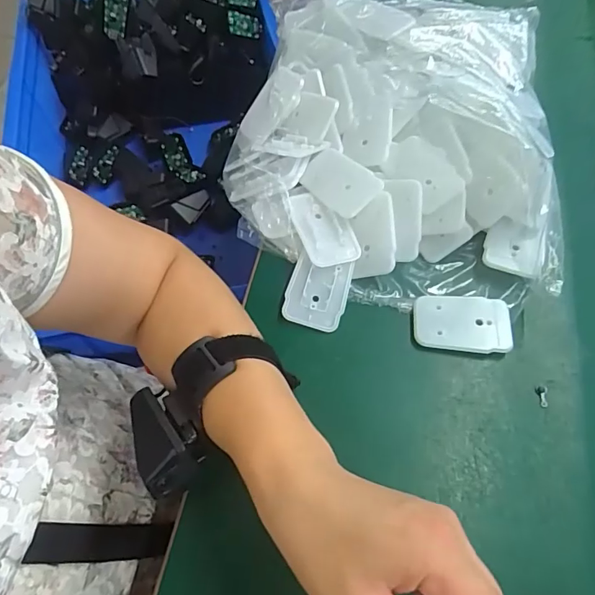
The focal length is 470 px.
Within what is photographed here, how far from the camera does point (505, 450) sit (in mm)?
305

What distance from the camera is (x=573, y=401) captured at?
31.7 centimetres

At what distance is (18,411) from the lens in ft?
0.73

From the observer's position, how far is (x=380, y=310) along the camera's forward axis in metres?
0.36

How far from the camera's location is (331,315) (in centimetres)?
35.2

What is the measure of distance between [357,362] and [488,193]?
0.542ft

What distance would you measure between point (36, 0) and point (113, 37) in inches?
4.63

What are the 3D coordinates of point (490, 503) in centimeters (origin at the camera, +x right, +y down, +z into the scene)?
(12.1, 12.9, 29.1)

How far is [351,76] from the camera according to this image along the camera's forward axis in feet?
1.35

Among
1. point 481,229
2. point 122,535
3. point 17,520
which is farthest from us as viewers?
point 481,229

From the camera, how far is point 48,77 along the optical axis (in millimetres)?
717

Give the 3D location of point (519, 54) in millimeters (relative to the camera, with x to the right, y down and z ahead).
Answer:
(206, -225, 431)

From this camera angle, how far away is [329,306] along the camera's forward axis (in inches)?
13.94

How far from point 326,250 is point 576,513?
0.24m

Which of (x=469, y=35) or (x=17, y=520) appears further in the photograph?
(x=469, y=35)

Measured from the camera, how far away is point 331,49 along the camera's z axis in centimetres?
43.3

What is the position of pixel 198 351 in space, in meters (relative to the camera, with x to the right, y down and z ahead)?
(-0.058, 0.032, 0.277)

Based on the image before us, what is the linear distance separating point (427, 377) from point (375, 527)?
156mm

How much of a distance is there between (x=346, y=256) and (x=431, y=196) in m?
0.09

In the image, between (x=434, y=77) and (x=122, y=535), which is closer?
(x=122, y=535)

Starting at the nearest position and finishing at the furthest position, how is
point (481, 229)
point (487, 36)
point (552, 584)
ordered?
point (552, 584), point (481, 229), point (487, 36)

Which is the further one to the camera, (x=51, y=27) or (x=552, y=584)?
(x=51, y=27)

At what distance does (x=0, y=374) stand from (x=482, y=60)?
0.44 metres
